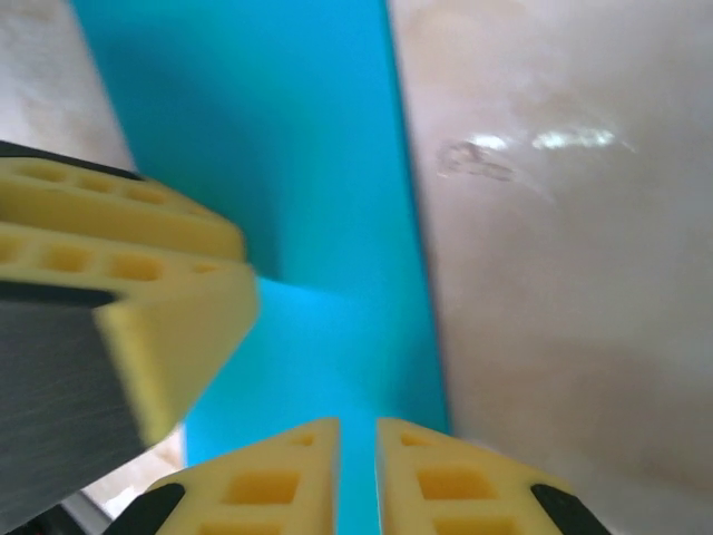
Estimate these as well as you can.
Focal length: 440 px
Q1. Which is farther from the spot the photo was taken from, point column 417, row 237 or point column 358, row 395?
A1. It's point column 358, row 395.

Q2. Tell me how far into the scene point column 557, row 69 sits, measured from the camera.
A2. About 2.7 inches.

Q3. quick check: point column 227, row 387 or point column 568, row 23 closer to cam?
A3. Point column 568, row 23 is the nearer one.

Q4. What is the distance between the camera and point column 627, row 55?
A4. It's 2.5 inches away.

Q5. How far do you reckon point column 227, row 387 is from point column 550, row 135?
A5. Close to 4.9 inches.

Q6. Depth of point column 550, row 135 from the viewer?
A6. Somewhere near 2.8 inches.

